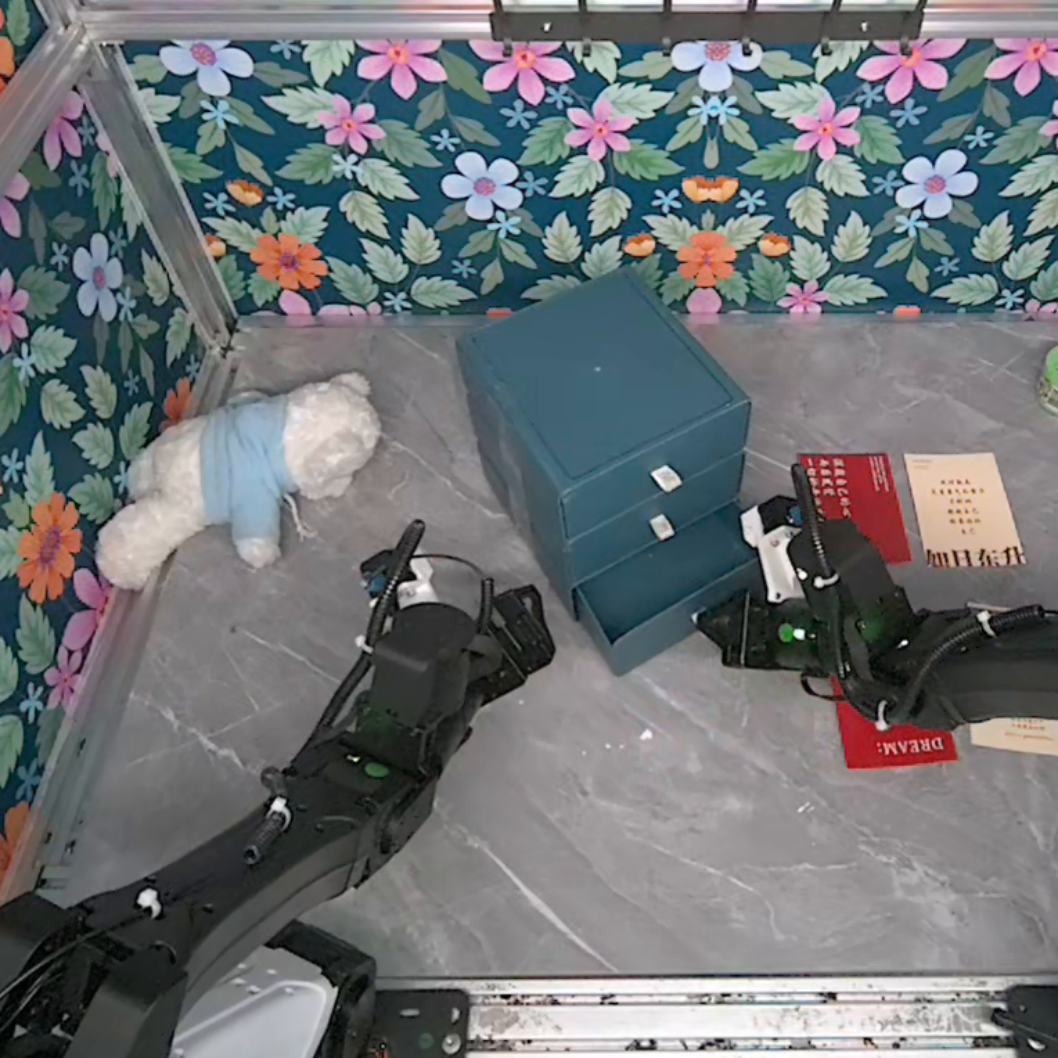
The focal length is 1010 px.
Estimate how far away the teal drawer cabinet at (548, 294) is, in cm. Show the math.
True span: about 15.0 cm
Edges: (471, 320), (626, 269)
Span in pixels = sqrt((626 - 471)^2 + (320 - 269)^2) = 163 px
Distance from the camera = focal length * true span / span in pixels = 1010 * 15.0 / 163 = 92.9 cm
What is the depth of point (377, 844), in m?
0.63
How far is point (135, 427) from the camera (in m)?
1.10
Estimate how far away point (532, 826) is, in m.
0.86
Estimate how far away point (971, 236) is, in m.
1.18
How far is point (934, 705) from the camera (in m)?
0.70
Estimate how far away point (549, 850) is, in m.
0.84
